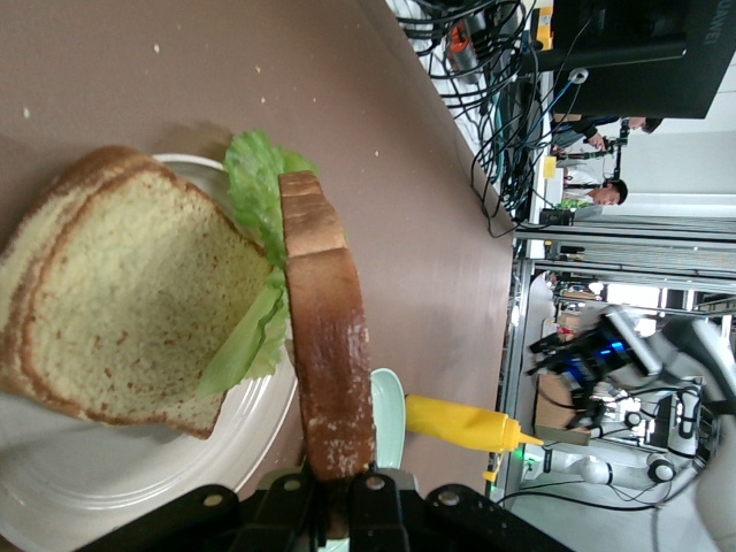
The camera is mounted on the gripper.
The spot at (498, 234) is further than the spot at (260, 232) by how much? [metres] Round it. Digits only.
=> 0.91
Need depth of the spot at (183, 533) from the camera. [metres] Round it. Digits only.
=> 0.10
Depth reading at the spot at (667, 351)? [metres] Round it. Digits only.
=> 0.60
Which of the spot at (51, 105) and the spot at (344, 403) is at the front, depth-wise?
=> spot at (344, 403)
